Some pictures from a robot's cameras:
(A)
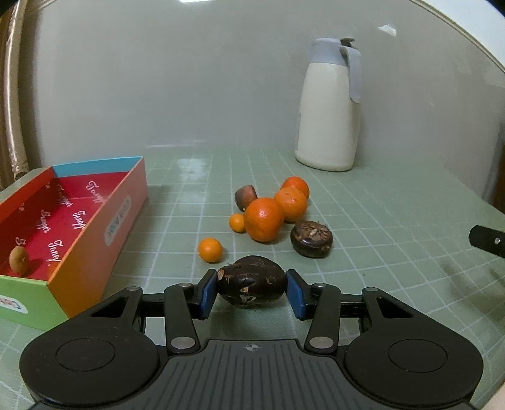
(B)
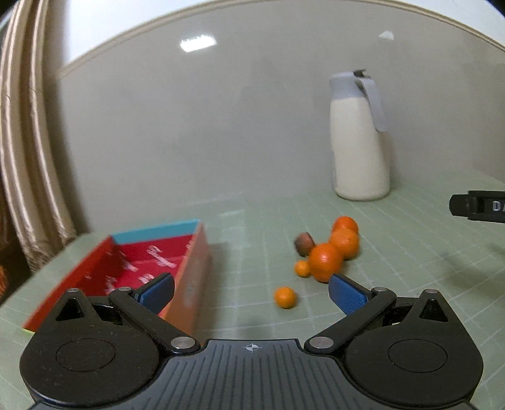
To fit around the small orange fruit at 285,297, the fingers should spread 2.3 cm.
